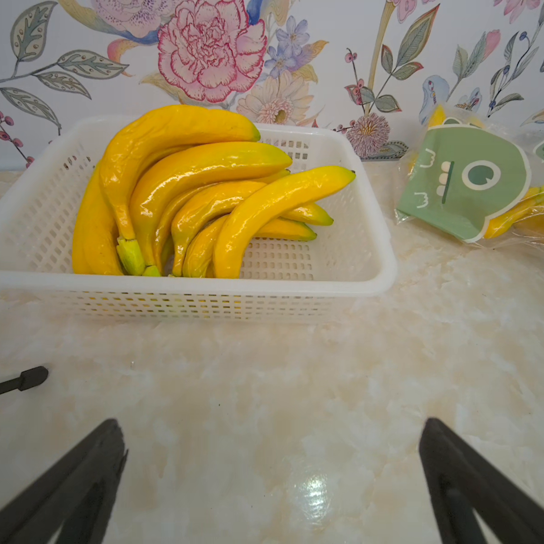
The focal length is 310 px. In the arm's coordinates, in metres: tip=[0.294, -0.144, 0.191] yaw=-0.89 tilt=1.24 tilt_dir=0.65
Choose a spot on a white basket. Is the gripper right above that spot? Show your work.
White basket: at (278, 270)
Going straight down, the gripper lands at: (250, 518)
Offset right in the picture ≈ 0.022 m
Offset up in the picture ≈ 0.228 m
Picture right, in the arm's axes = (cos(yaw), sin(yaw)) = (cos(-0.89), sin(-0.89)) = (0.629, -0.777)
Picture up, in the arm's axes = (-sin(yaw), cos(yaw)) = (0.777, 0.629)
Move = offset right · picture right + offset up · picture up = 0.022 · (0.629, -0.777) + 0.228 · (0.777, 0.629) = (0.191, 0.126) m
Goal = tip + move = (0.294, -0.144) + (0.191, 0.126) = (0.485, -0.018) m
Length of the move = √(0.191² + 0.126²) = 0.229 m
Lined up (within 0.02 m)? 0.229 ≥ 0.02, so no
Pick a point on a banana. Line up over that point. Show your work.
Banana: at (302, 187)
Going straight down, the gripper lands at: (250, 518)
Offset right in the picture ≈ 0.037 m
Offset up in the picture ≈ 0.241 m
Picture right, in the arm's axes = (cos(yaw), sin(yaw)) = (cos(-0.89), sin(-0.89)) = (0.629, -0.777)
Picture up, in the arm's axes = (-sin(yaw), cos(yaw)) = (0.777, 0.629)
Move = offset right · picture right + offset up · picture up = 0.037 · (0.629, -0.777) + 0.241 · (0.777, 0.629) = (0.211, 0.123) m
Goal = tip + move = (0.294, -0.144) + (0.211, 0.123) = (0.505, -0.021) m
Length of the move = √(0.211² + 0.123²) = 0.244 m
Lined up before moving (within 0.02 m)? 0.244 ≥ 0.02, so no
